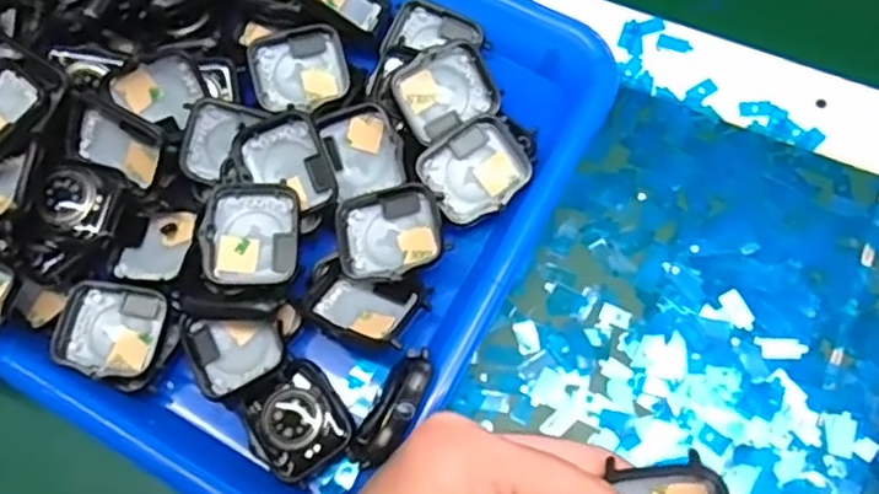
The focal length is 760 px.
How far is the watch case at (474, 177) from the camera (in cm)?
32.8
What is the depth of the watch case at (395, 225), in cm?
31.5
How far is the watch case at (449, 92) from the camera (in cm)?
33.3
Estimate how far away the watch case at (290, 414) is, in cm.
30.1
